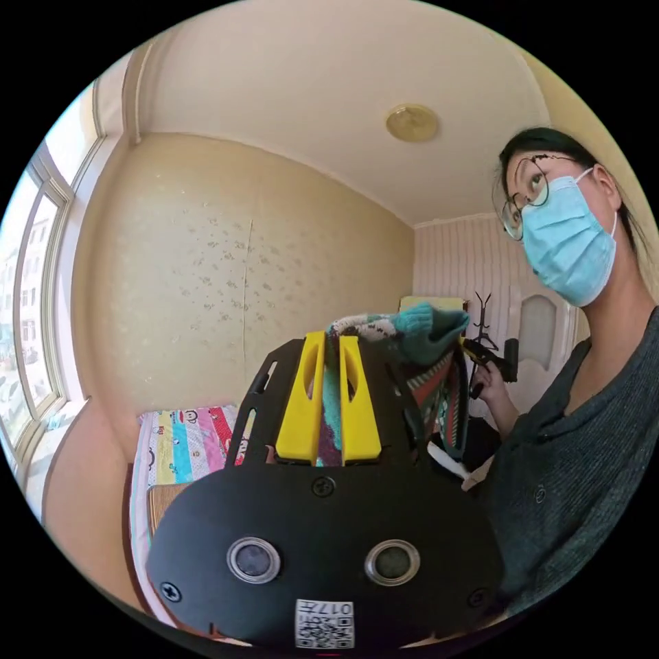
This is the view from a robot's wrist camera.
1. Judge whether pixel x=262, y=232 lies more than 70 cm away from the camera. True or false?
true
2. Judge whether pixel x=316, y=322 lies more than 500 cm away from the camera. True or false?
false
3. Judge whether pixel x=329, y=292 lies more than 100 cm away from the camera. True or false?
true
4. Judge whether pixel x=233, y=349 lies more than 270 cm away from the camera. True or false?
false
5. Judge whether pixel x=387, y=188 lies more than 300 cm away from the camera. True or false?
false
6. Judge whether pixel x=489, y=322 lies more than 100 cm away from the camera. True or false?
true
